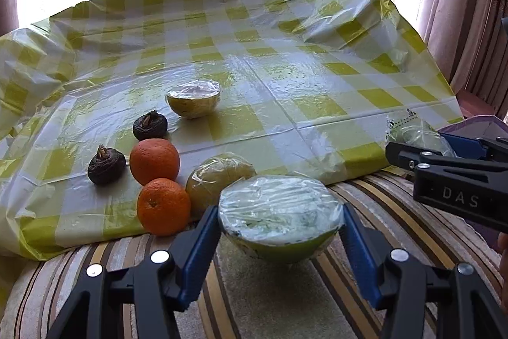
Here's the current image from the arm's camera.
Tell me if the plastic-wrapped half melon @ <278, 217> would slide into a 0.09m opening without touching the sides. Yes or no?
Yes.
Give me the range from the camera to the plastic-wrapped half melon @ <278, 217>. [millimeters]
105mm.
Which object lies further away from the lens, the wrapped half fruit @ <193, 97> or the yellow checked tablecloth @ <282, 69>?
The yellow checked tablecloth.
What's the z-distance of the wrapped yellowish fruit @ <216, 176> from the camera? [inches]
6.7in.
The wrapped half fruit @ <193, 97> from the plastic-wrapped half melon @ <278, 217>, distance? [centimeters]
18.1cm.
